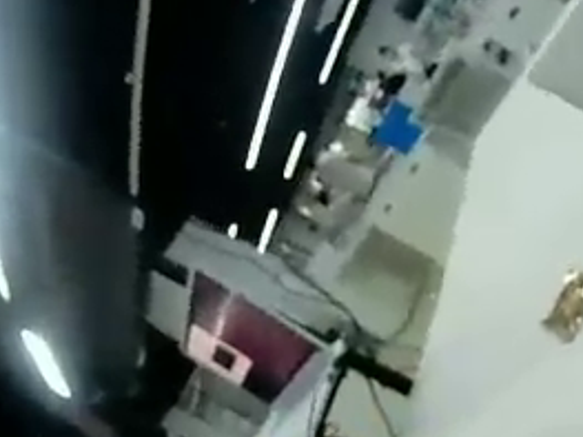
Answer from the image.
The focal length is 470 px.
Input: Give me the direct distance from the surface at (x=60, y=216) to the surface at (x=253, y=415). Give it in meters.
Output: It's about 4.72 metres.
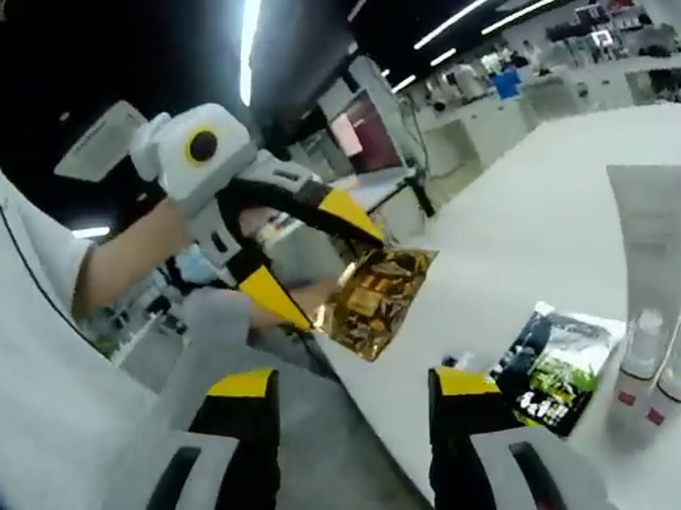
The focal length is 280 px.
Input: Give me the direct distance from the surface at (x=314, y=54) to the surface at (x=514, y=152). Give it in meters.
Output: It's about 0.69 metres.
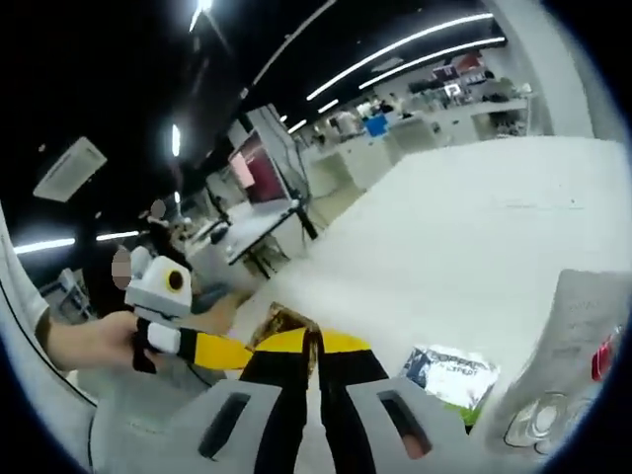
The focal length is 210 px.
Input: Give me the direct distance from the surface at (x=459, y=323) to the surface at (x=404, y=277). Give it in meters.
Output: It's about 0.14 metres.
